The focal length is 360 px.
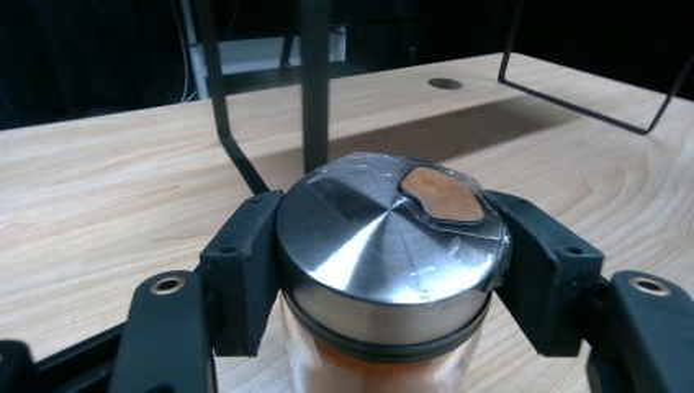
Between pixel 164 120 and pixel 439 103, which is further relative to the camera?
pixel 439 103

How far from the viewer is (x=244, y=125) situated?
0.954 ft

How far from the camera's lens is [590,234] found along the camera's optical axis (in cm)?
19.9

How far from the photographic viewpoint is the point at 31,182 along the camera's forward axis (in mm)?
210

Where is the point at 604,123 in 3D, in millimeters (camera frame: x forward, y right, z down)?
(338, 250, -70)

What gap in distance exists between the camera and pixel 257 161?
0.24 m

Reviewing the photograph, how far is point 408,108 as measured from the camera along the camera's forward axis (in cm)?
34.0

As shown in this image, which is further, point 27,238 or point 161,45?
point 161,45

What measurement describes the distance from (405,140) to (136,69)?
6.546ft

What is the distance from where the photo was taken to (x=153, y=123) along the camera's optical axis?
0.28 metres

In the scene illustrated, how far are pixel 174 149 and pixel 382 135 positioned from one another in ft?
0.52

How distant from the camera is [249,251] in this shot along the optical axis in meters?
0.07

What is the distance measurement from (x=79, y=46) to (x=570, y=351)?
2206 millimetres

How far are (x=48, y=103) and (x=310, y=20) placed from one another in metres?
2.02

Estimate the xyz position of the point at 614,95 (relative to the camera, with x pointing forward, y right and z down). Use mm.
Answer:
(406, 311, -116)

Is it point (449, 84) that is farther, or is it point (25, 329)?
point (449, 84)

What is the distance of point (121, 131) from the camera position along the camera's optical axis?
0.27 meters

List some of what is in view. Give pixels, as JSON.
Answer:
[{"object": "spice jar", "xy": [390, 246]}]
